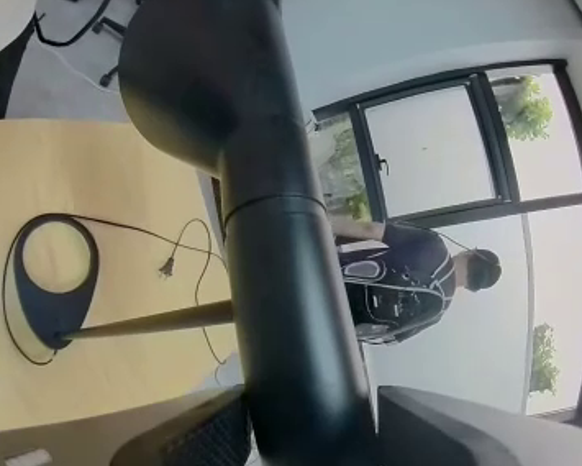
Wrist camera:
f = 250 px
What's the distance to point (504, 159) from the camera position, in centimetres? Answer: 117.6 cm
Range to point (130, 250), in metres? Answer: 0.447 m
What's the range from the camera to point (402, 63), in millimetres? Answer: 1242 mm
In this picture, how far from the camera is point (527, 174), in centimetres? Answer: 115.4 cm
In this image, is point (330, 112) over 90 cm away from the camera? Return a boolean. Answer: True
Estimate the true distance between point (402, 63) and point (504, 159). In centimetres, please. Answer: 83.6 cm
